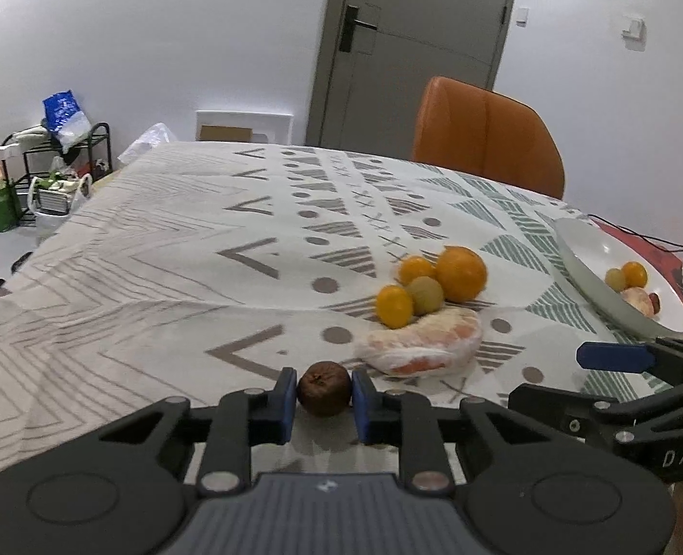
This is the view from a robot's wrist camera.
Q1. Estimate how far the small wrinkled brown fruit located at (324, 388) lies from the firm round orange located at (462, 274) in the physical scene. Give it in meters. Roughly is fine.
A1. 0.15 meters

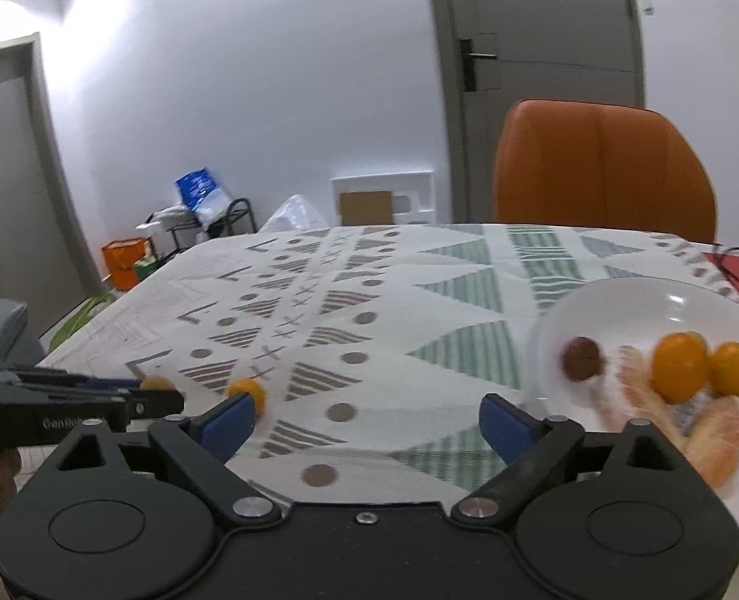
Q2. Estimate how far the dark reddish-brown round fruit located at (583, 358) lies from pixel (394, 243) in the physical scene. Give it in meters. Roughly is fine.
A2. 0.28 meters

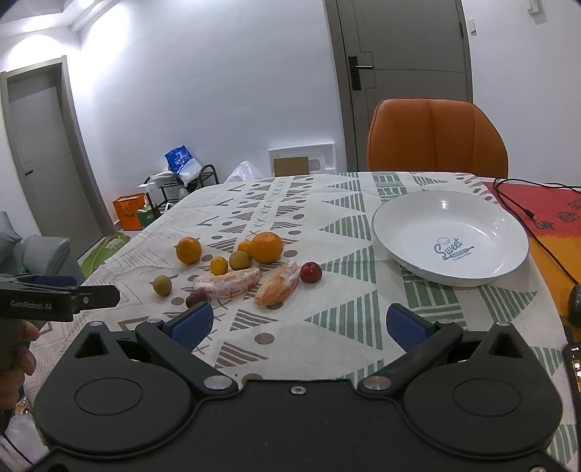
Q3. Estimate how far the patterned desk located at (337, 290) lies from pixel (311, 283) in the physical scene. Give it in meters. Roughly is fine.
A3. 0.03 meters

